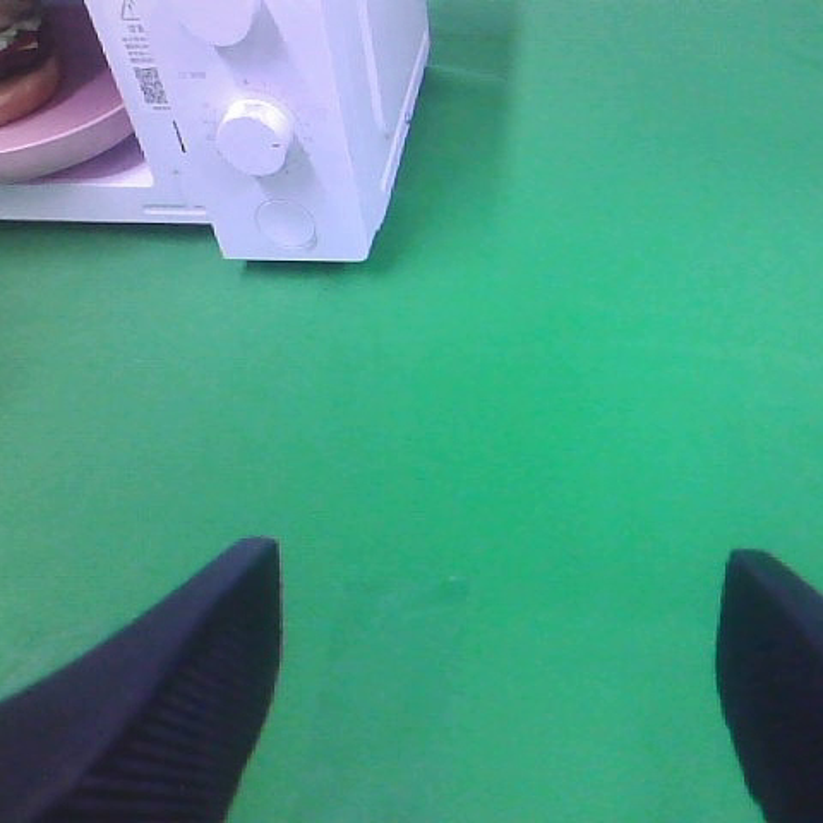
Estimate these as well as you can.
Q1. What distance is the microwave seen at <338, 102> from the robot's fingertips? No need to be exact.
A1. Roughly 38 cm.

